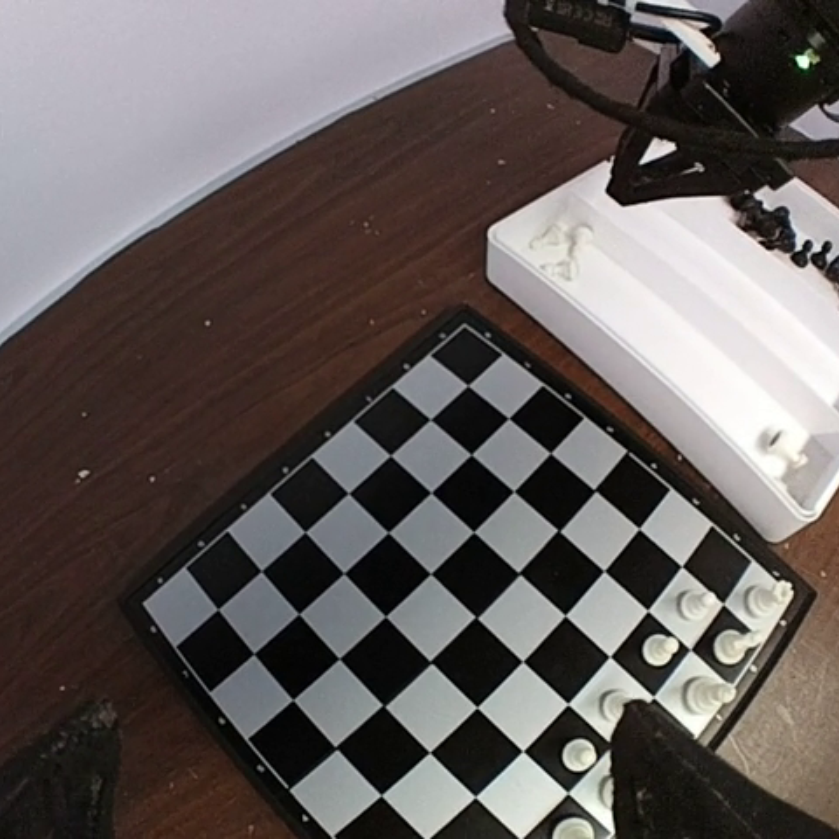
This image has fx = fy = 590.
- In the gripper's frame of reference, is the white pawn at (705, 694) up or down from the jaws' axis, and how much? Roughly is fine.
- Shift 12 cm down.
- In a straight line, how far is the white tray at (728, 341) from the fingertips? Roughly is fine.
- I'd put it at 36 cm.
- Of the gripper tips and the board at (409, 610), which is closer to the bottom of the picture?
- The gripper tips are closer to the bottom edge than the board at (409, 610).
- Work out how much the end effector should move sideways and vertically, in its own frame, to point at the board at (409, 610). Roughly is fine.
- Move 2 cm right and 11 cm down.
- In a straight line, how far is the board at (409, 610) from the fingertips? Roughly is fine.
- I'd put it at 20 cm.
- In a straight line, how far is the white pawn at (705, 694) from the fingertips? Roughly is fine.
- I'd put it at 23 cm.
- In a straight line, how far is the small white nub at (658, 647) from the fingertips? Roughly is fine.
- I'd put it at 21 cm.
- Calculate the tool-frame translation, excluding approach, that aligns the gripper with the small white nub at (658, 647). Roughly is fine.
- It's 14 cm right and 11 cm down.
